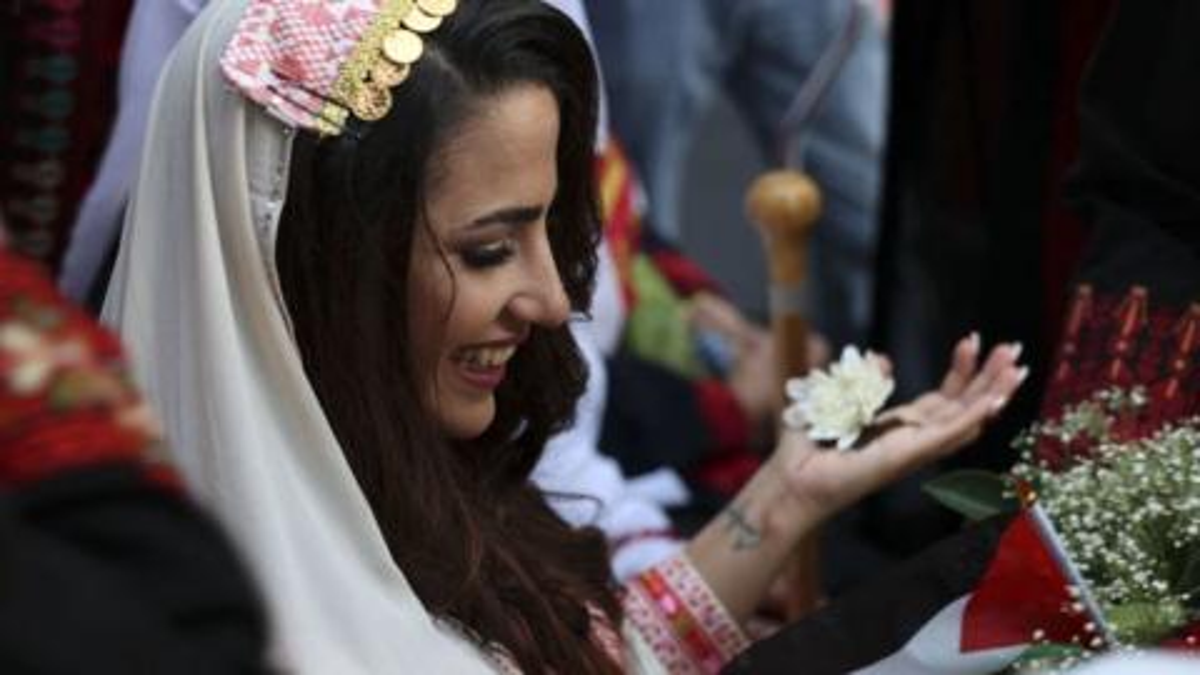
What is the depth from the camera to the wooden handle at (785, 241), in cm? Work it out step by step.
Edge pixels: (773, 169), (816, 605)
True span parallel to the image plane: about 27.8 cm
Span in pixels = sqrt((816 - 773)^2 + (605 - 169)^2) = 438 px
Focal length: about 6170 px
Distance = focal length * true span / span in pixels = 6170 * 27.8 / 438 = 391.6 cm
